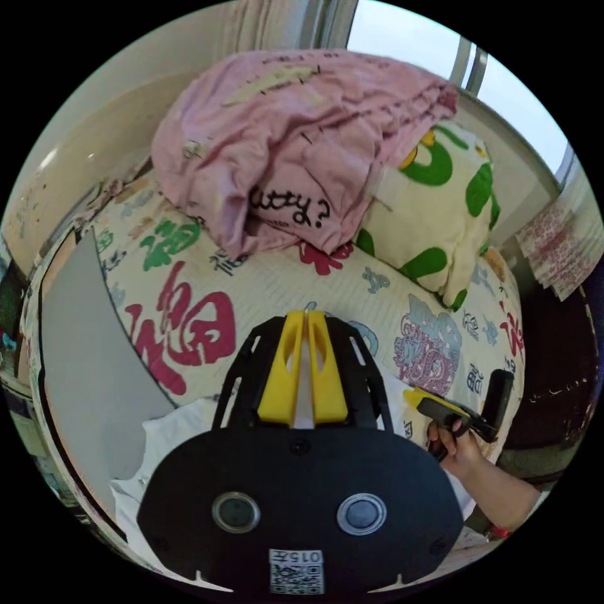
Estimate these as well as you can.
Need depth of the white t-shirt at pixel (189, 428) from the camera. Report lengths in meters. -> 0.249 m
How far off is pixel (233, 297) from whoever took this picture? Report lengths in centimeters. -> 38.2 cm
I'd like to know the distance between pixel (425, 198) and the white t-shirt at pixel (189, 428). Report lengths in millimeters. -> 700 mm
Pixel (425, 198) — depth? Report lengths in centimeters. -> 30.6 cm
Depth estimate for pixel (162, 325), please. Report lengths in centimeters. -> 33.5 cm
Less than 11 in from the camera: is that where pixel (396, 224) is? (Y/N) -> N
